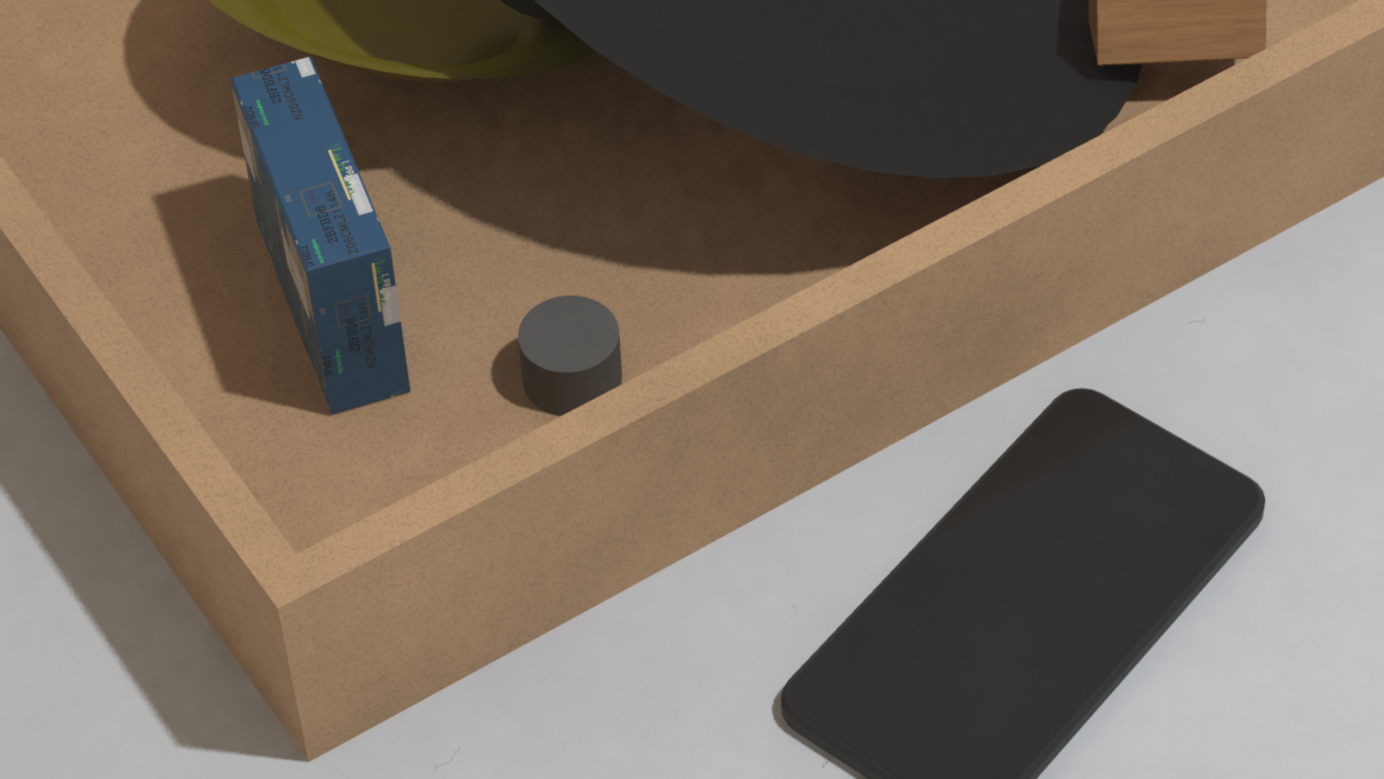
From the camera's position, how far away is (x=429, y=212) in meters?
1.140

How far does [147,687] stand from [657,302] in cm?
20.7

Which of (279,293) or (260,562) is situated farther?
(279,293)

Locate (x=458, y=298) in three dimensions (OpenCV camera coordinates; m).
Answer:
(-0.074, -0.029, 1.115)

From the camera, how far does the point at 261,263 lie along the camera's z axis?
112.7 centimetres

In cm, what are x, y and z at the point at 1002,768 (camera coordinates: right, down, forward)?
(8.8, 10.7, 99.0)

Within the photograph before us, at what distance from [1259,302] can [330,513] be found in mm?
300

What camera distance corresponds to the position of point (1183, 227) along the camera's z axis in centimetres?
109.1

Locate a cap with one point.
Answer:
(568, 353)

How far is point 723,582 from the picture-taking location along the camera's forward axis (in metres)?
1.045

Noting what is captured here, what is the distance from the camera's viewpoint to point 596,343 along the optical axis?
1073 mm

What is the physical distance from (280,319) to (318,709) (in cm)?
16.6

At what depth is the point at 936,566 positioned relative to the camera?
1.036 meters

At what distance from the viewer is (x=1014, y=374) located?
109.1 centimetres

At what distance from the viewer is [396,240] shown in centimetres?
113.2

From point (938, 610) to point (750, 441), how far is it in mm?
74

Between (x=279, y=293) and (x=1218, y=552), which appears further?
(x=279, y=293)

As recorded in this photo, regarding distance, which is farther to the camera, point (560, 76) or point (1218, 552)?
point (560, 76)
